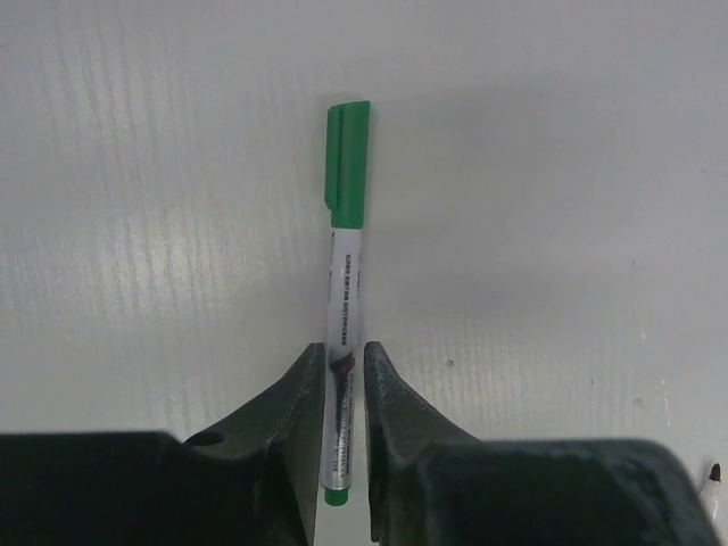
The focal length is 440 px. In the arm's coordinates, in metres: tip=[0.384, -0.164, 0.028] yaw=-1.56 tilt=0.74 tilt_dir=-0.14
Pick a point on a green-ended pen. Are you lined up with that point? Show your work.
Green-ended pen: pixel (347, 127)
Going straight down, the gripper lands at: (343, 345)
Offset right in the image ≈ 0.001 m
Offset up in the image ≈ 0.072 m
Image right, in the arm's axes = (cos(yaw), sin(yaw)) = (cos(-1.56), sin(-1.56)) = (0.011, -1.000)
Image up, in the arm's axes = (-sin(yaw), cos(yaw)) = (1.000, 0.011)
Move = offset right × image right + offset up × image up = 0.001 × (0.011, -1.000) + 0.072 × (1.000, 0.011) = (0.072, 0.000) m
New position = tip + move = (0.384, -0.164) + (0.072, 0.000) = (0.456, -0.164) m
Distance to move = √(0.072² + 0.000²) = 0.072 m
Lined up (within 0.02 m)? 0.072 ≥ 0.02, so no
